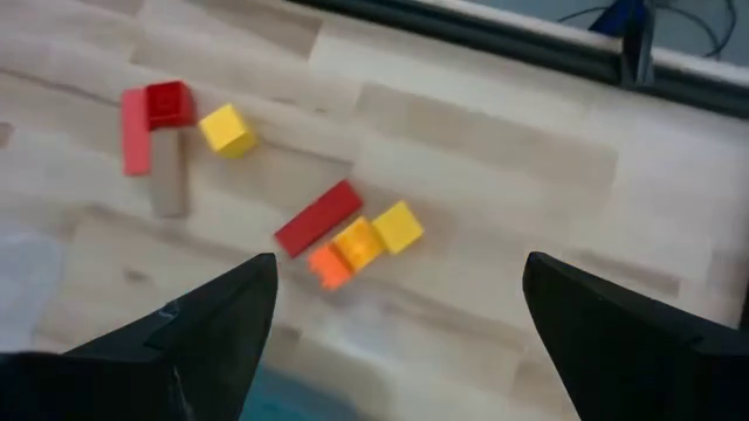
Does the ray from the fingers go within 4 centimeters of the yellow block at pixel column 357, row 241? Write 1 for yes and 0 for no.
0
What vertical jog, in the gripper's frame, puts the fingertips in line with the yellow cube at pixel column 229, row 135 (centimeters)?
0.4 centimeters up
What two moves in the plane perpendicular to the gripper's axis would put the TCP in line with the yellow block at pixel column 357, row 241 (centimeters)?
2.2 centimeters left, 7.3 centimeters down
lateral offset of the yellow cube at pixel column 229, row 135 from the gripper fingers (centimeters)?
12.5 centimeters left
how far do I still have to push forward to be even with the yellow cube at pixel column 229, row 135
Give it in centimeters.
21.0 centimeters
